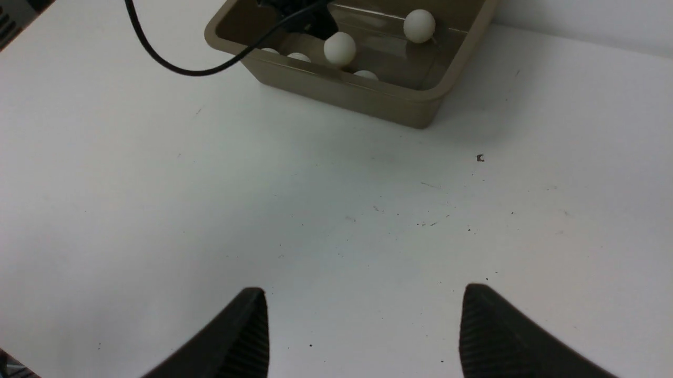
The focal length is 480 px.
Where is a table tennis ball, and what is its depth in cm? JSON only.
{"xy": [419, 21], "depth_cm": 59.1}
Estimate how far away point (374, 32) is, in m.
0.641
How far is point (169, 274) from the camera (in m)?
0.506
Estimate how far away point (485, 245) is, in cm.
46.7
